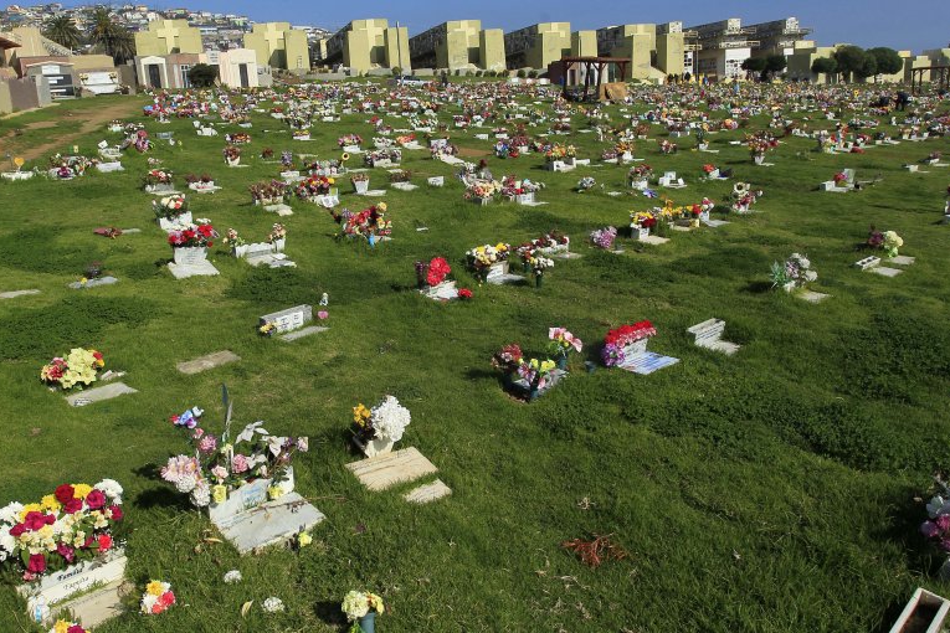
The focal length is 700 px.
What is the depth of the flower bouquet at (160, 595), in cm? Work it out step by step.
Opposite edges: (140, 600), (176, 600)
Actual span ≈ 28.7 cm
Span in the image = 176 − 140 = 36 px
Depth = focal length × actual span ÷ span in the image = 700 × 28.7 ÷ 36 = 558.1 cm
